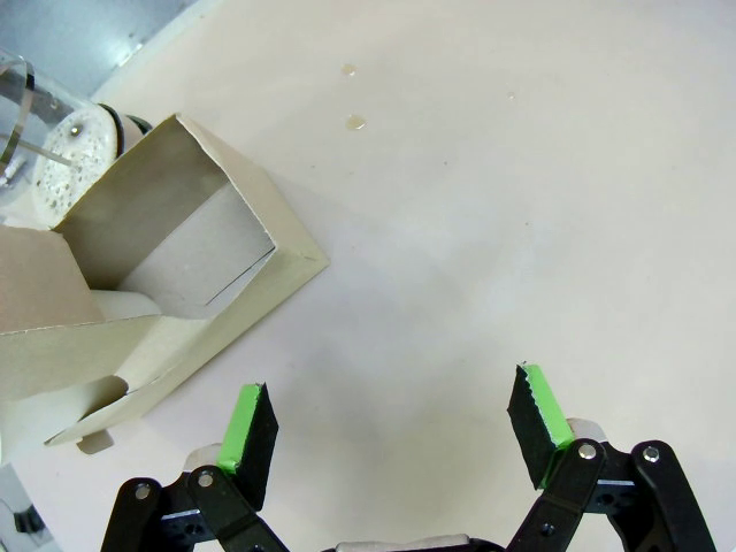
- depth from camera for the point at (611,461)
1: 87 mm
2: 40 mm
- 1
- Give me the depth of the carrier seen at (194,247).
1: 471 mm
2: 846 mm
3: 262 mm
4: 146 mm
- 3
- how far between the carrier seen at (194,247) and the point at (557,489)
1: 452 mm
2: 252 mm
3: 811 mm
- 2
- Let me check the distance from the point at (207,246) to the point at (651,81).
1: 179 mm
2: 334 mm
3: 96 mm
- 2
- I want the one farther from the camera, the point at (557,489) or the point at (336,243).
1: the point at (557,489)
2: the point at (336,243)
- 2
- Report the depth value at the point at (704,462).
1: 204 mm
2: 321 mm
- 1
